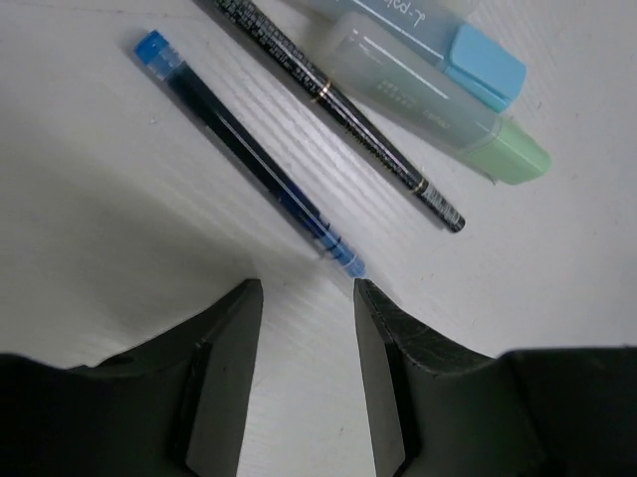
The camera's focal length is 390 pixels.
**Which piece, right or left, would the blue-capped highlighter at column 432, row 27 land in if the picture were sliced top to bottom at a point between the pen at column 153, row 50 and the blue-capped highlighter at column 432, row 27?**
right

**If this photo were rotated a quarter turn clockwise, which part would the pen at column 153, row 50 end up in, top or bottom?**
top

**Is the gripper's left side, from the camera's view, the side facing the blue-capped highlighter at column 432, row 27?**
no

